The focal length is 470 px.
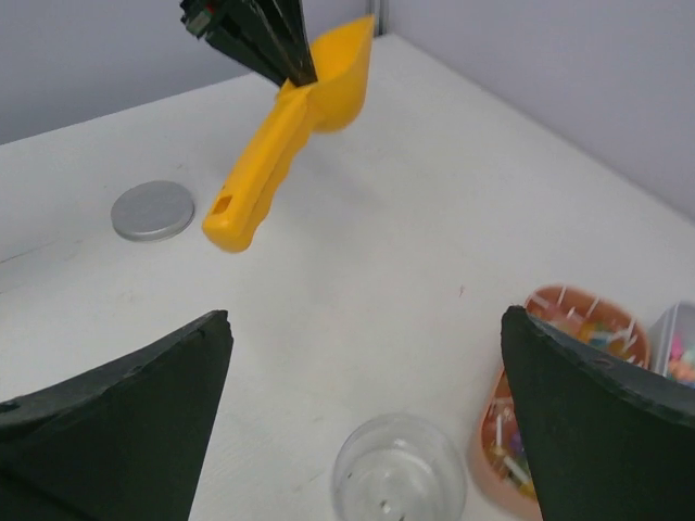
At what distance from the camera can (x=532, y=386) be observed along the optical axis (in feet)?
0.382

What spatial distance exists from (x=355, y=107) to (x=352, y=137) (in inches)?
11.94

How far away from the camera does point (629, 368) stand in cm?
9.3

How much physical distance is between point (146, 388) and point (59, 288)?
0.425 meters

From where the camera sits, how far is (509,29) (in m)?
0.607

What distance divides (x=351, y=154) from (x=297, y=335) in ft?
0.882

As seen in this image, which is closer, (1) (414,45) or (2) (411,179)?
(2) (411,179)

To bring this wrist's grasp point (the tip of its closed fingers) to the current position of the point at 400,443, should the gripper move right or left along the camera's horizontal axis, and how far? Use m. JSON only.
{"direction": "right", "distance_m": 0.035}

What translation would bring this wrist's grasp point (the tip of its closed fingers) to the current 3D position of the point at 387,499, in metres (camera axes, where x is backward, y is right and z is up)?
(-0.179, 0.023, -0.150)

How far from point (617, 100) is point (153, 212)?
0.534m

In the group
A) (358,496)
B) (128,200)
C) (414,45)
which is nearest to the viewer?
(358,496)

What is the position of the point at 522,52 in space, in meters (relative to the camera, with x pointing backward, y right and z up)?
(-0.605, 0.231, 0.273)

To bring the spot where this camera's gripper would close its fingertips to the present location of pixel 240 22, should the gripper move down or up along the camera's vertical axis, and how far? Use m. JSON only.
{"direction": "up", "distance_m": 0.173}

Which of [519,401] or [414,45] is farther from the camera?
[414,45]

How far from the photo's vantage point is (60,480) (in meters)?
0.069

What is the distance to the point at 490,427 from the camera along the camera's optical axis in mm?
324

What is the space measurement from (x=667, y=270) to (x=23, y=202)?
0.695 meters

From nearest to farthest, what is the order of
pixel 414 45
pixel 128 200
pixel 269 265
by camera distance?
pixel 269 265 < pixel 128 200 < pixel 414 45

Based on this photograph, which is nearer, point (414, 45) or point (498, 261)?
point (498, 261)

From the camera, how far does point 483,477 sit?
31.1 centimetres

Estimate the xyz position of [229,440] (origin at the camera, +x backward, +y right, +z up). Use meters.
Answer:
(-0.356, -0.089, -0.136)

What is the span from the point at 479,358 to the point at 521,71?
42.2cm

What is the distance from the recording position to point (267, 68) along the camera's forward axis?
33.2cm

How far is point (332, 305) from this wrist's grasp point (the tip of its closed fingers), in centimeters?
29.1

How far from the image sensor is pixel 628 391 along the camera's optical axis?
81 millimetres

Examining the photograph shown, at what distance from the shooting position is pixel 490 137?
2.026 ft

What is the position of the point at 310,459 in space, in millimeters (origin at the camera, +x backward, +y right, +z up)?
(-347, -27, -148)
